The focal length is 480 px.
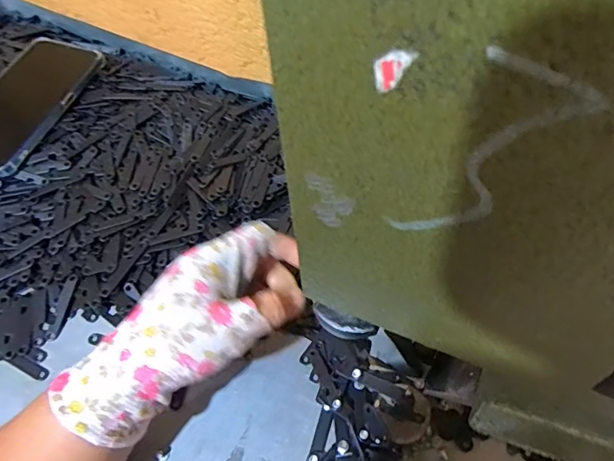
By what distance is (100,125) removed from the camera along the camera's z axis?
0.494 metres

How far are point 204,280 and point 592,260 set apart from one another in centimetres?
24.4

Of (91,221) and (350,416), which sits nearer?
(350,416)

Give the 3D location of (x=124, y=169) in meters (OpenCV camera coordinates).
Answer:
(-0.162, -0.057, 0.462)

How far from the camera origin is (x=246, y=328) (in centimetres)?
28.7

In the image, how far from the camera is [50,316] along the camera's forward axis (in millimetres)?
404

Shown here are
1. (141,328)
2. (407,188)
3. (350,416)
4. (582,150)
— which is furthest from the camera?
(350,416)

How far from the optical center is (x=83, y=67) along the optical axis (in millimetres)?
518

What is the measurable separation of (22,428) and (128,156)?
258mm

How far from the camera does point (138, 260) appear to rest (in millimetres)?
416

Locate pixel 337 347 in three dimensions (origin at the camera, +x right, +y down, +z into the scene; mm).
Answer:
(26, 89, 368)

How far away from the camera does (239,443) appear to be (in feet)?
1.116

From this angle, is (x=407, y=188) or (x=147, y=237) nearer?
(x=407, y=188)

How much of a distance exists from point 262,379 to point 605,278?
31.4 centimetres

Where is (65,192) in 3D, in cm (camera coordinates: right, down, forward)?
(-20.9, -3.4, 45.5)

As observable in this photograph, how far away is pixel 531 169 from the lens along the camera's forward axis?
6.8 centimetres

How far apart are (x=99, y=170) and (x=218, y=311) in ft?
0.803

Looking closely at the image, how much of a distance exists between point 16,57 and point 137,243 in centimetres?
27.5

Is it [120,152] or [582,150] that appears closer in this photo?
[582,150]

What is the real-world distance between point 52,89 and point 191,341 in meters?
0.351

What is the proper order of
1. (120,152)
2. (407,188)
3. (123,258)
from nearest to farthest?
(407,188) → (123,258) → (120,152)

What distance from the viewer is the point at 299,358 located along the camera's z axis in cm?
36.9

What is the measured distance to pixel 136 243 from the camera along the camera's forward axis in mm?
421
